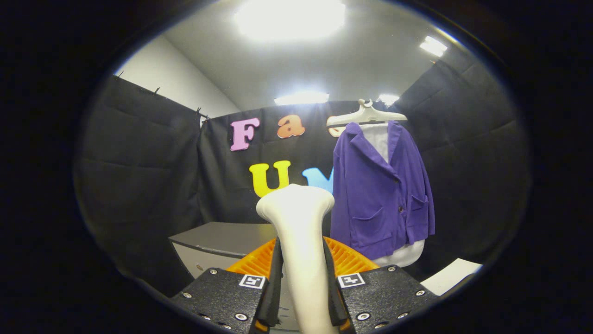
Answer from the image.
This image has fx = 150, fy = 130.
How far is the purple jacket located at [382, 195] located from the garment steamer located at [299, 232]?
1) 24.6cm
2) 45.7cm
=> 2
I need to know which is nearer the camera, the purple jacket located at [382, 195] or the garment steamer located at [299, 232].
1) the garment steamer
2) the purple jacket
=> 1
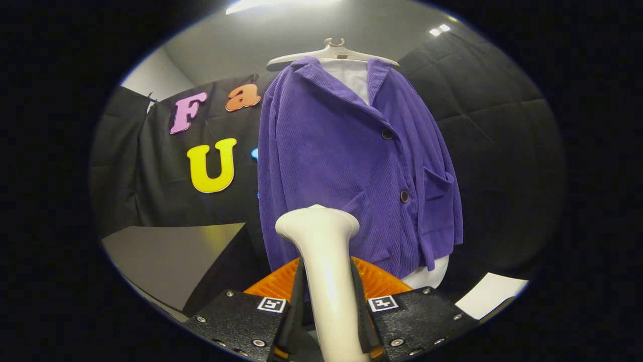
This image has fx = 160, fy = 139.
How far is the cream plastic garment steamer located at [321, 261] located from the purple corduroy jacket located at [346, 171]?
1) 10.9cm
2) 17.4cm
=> 2
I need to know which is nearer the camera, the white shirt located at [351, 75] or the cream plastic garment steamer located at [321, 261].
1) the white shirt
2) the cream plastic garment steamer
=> 2
